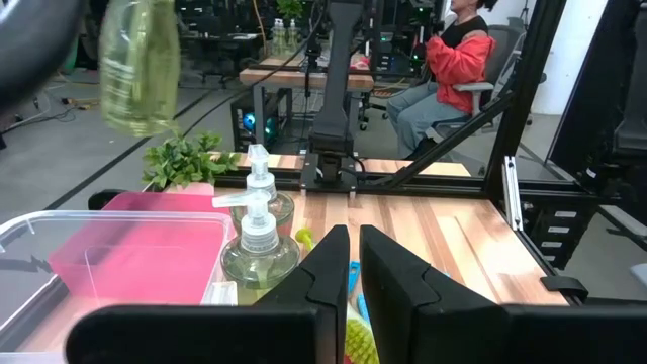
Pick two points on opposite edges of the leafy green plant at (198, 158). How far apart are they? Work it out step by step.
Actual span: about 15.9 cm
Opposite edges: (146, 163), (240, 155)
Span in pixels = sqrt((240 - 146)^2 + (163 - 155)^2) = 94 px
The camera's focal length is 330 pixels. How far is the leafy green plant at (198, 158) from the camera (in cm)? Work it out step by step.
Distance from the camera = focal length * actual span / span in pixels = 330 * 15.9 / 94 = 55.8 cm
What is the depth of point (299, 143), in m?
2.40
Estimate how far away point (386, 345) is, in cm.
7.6
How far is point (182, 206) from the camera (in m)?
0.50
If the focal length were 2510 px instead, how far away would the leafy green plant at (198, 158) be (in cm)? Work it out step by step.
Distance from the camera = focal length * actual span / span in pixels = 2510 * 15.9 / 94 = 424.6 cm
